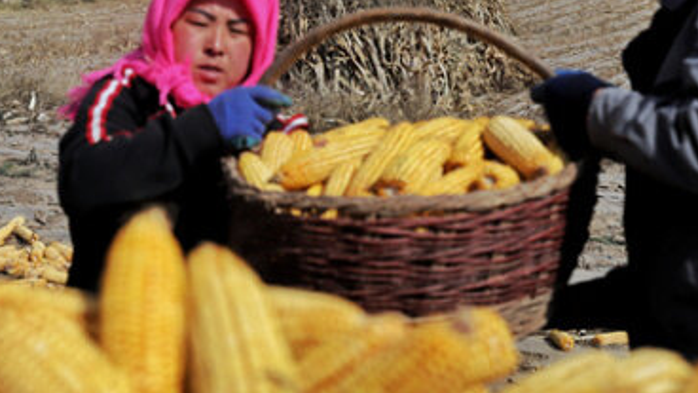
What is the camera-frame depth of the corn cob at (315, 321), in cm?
186.0
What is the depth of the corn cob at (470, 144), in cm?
283.0
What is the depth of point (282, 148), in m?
2.787
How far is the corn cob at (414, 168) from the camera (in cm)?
260.2
